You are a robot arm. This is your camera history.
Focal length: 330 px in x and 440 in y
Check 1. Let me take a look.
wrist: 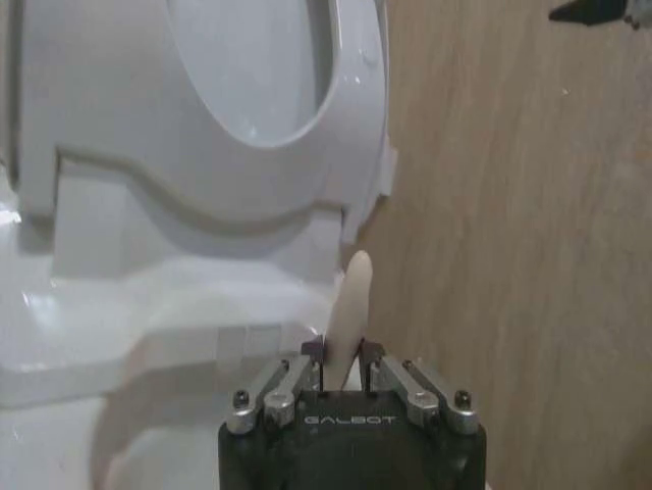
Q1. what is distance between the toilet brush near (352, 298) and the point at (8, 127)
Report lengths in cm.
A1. 29.4

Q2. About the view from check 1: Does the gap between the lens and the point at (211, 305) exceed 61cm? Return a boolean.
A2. False

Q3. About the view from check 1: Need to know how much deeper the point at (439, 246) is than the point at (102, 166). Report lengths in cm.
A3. 44.8

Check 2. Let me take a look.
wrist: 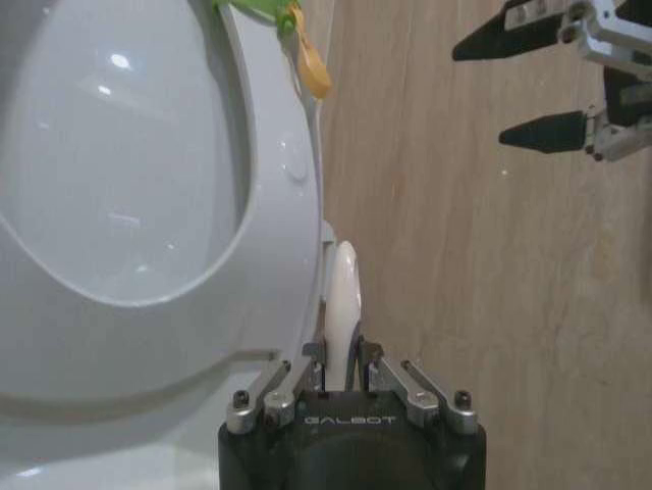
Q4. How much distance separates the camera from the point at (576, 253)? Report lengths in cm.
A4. 47.4

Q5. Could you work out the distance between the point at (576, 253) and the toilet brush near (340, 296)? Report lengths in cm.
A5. 45.6

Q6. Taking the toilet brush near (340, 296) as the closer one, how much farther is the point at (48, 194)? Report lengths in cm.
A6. 8.8

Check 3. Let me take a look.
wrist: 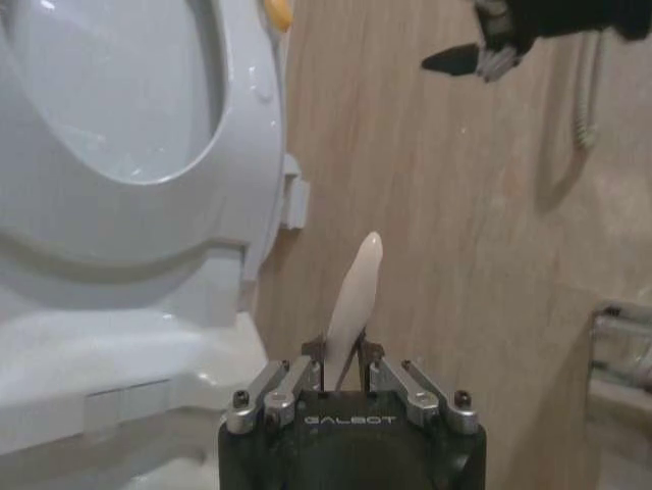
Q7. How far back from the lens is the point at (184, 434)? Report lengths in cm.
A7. 34.4

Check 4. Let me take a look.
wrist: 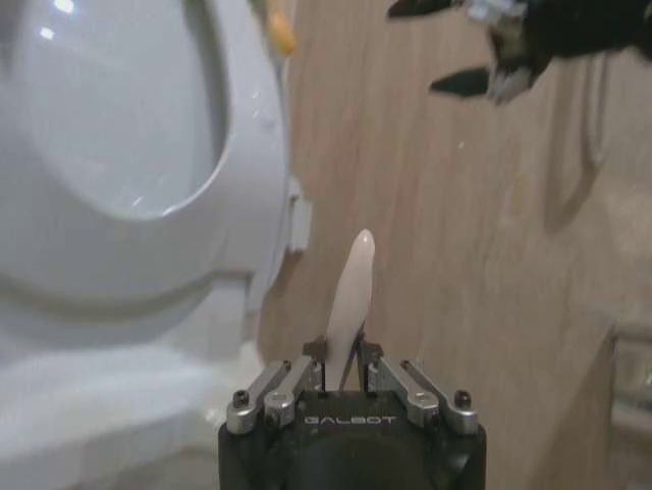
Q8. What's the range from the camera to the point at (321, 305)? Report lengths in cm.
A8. 81.0

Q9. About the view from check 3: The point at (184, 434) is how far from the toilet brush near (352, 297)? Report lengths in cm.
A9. 25.9

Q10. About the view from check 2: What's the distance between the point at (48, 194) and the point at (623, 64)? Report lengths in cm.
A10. 40.0

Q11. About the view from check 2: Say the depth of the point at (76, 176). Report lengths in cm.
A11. 29.0

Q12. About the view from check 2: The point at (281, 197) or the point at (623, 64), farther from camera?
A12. point at (281, 197)

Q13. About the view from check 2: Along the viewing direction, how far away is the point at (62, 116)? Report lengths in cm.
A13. 29.1

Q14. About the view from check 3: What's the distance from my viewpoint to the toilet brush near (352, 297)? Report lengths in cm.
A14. 18.8

